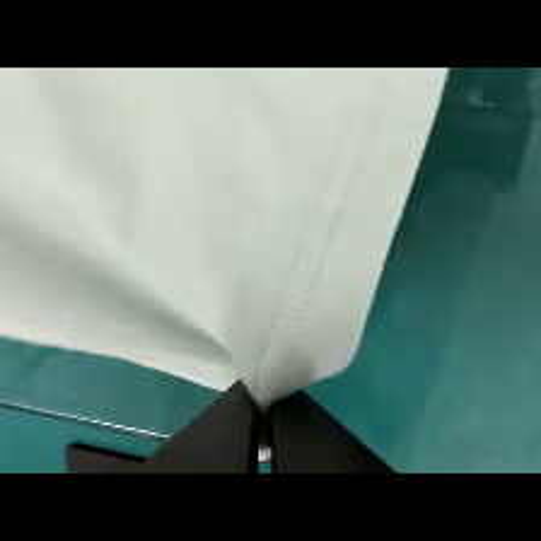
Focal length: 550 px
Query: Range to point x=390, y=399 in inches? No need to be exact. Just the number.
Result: 10
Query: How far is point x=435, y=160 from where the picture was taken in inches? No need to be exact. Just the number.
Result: 7
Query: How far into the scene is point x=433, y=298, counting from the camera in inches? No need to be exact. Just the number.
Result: 8
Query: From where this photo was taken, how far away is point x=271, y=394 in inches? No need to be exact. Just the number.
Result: 6
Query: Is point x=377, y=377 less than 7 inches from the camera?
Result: no
